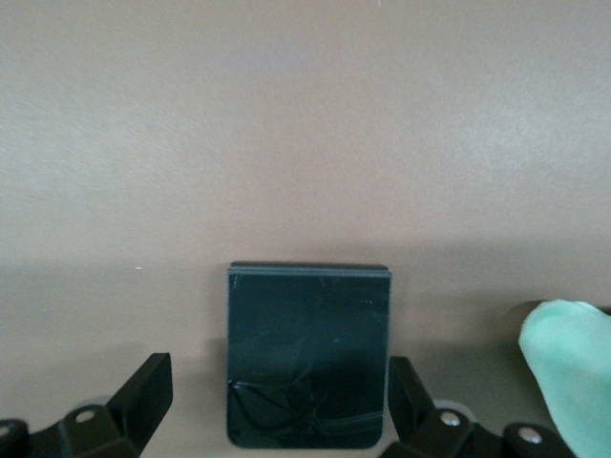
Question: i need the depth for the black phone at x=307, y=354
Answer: 16.0 centimeters

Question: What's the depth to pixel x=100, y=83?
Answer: 16.6 centimeters

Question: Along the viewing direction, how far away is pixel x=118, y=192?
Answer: 17.0 centimeters

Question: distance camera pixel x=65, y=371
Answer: 17.5 centimeters

